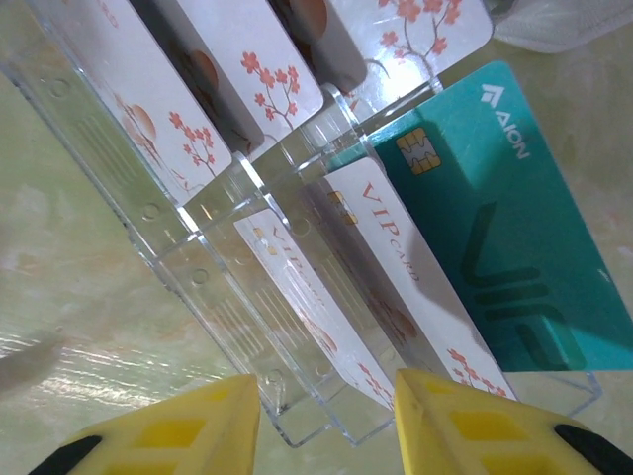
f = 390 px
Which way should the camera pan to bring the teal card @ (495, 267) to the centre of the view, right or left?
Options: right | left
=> right
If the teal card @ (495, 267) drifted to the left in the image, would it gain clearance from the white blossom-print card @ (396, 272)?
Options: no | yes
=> no
